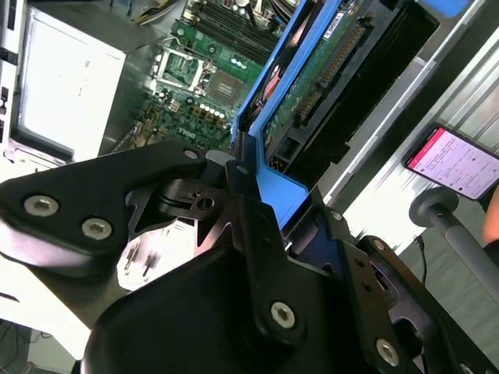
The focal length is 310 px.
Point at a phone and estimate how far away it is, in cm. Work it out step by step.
Location: (440, 156)
Opposite edges: (442, 186), (466, 138)
Span in pixels = sqrt((466 - 442)^2 + (186 - 138)^2) = 54 px
True span ≈ 8.2 cm
Distance from the camera = focal length * true span / span in pixels = 310 * 8.2 / 54 = 47.1 cm
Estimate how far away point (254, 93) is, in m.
0.233
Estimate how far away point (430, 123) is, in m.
0.457
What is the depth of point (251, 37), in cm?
38.0
